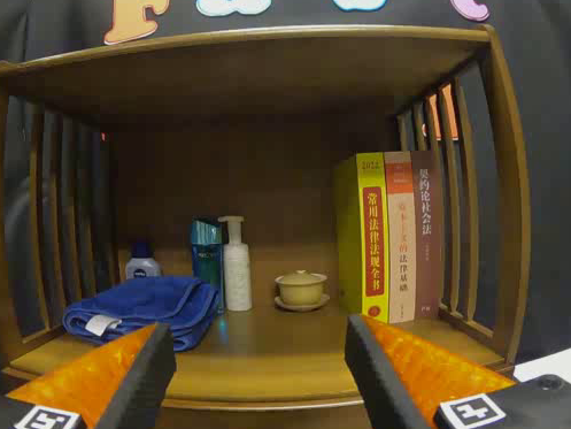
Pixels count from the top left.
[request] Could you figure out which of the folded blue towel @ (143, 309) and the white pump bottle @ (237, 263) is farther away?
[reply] the white pump bottle
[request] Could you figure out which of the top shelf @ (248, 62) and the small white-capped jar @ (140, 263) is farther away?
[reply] the small white-capped jar
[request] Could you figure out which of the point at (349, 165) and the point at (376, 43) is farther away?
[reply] the point at (349, 165)
